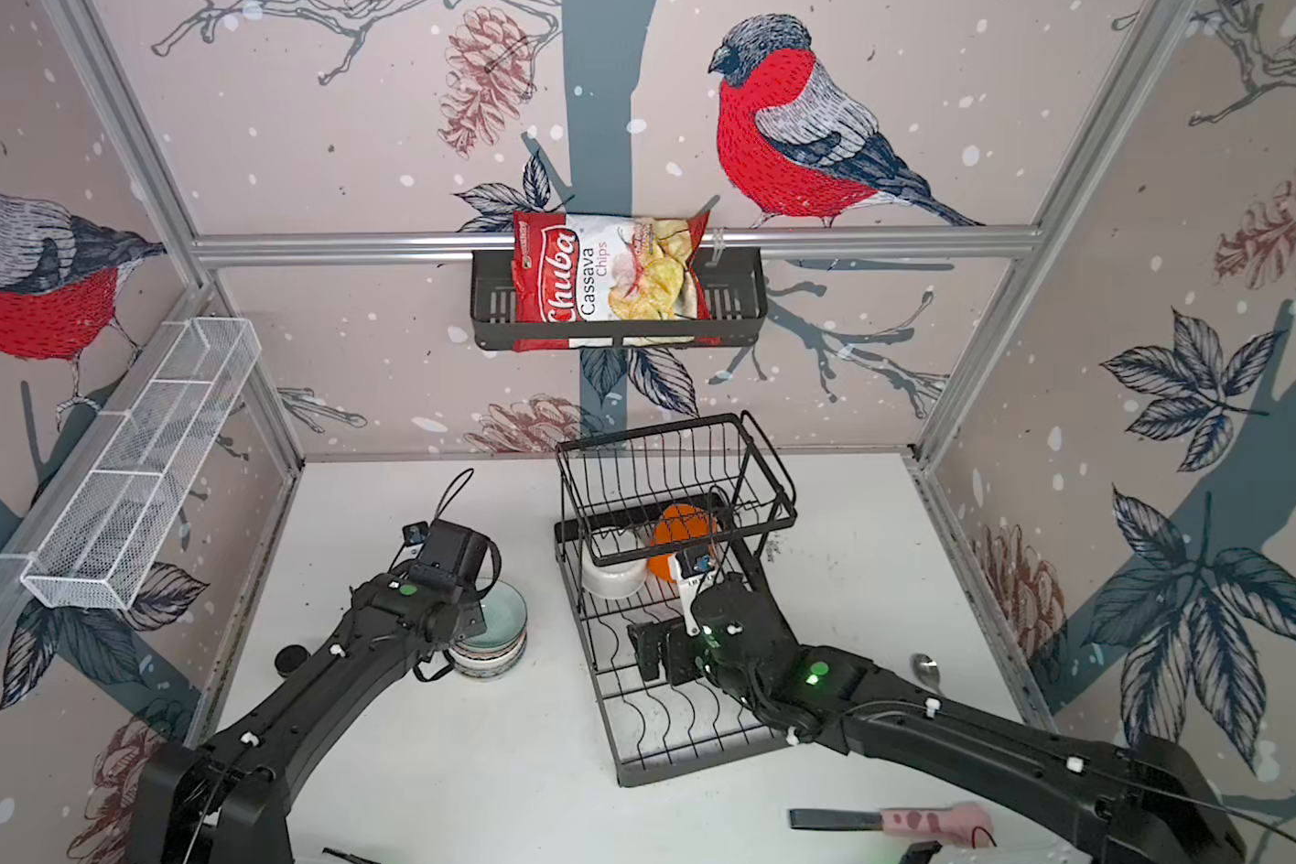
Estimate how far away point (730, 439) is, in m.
0.925
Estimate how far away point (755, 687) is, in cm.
59.8
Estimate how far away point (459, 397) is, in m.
1.188
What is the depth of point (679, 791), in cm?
85.1
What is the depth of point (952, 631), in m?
1.004
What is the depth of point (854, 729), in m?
0.545
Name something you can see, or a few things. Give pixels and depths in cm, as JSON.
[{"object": "metal spoon", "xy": [926, 668], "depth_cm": 94.1}]
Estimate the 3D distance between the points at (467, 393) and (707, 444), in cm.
47.1
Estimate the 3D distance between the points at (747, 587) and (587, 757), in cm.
35.3
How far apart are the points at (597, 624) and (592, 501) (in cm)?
19.7
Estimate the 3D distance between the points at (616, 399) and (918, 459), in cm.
59.0
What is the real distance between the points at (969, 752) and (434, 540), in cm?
49.4
